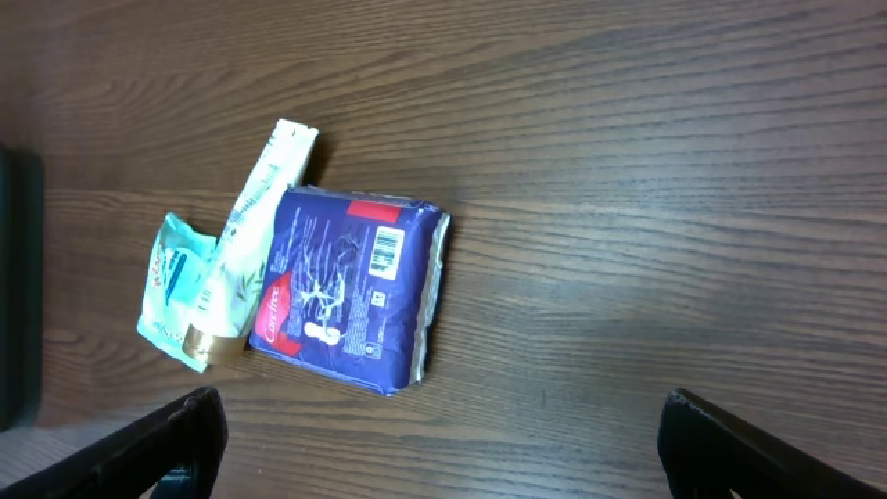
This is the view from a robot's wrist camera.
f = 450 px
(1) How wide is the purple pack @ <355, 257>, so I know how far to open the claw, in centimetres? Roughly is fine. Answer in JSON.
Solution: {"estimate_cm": 13}
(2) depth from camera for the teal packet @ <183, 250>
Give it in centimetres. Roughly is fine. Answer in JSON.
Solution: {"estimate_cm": 40}
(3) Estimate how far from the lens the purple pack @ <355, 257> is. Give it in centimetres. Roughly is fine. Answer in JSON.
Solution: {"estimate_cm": 30}
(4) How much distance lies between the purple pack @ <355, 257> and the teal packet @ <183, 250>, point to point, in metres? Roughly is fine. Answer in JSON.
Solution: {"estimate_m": 0.20}
